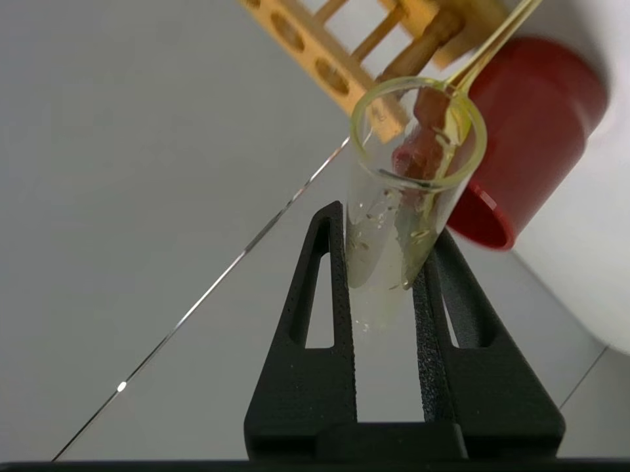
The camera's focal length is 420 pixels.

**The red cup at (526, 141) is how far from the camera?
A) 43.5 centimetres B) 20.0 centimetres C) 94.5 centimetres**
B

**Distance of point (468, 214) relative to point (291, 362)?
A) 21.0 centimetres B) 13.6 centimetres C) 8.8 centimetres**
A

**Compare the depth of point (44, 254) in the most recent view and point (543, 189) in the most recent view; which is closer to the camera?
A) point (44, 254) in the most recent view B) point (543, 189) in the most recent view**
B

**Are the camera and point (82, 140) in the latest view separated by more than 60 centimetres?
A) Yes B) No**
B

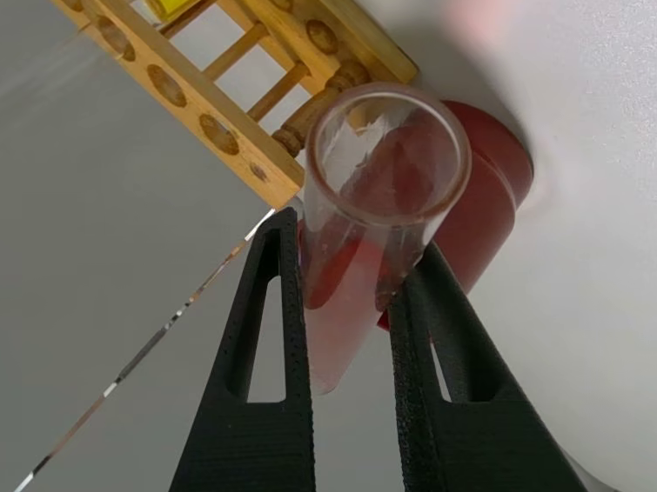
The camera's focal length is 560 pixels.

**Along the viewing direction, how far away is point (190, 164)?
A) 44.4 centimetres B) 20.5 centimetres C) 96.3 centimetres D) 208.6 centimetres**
A

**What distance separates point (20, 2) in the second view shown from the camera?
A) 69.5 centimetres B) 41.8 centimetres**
B

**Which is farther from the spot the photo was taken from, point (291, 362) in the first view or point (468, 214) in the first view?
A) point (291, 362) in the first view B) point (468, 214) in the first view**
B

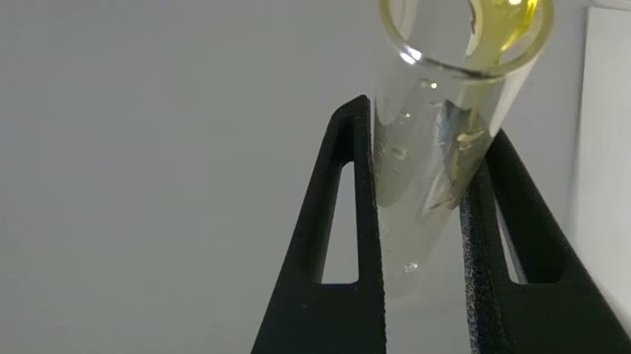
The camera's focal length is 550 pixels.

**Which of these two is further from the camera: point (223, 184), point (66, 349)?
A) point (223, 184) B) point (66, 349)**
B

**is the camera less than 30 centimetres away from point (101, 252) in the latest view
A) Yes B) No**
B

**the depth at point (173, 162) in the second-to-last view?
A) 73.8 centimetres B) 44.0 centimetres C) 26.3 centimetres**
B

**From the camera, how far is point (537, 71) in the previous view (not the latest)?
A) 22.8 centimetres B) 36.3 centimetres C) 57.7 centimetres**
A

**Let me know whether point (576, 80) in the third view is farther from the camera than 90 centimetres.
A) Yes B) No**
B

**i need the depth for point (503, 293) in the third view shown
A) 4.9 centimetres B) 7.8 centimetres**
B

